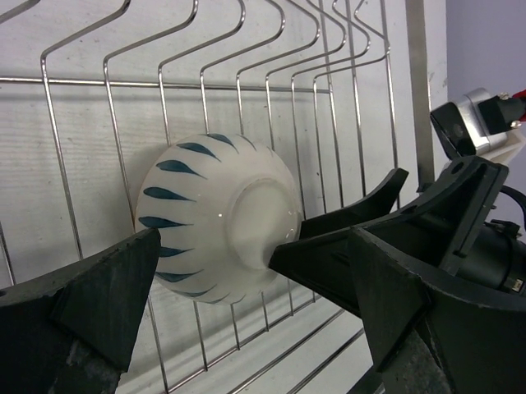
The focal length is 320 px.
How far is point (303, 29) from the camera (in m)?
0.325
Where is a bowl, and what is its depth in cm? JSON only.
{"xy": [218, 213], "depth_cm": 16.9}
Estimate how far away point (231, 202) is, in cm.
17.1
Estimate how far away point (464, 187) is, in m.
0.161
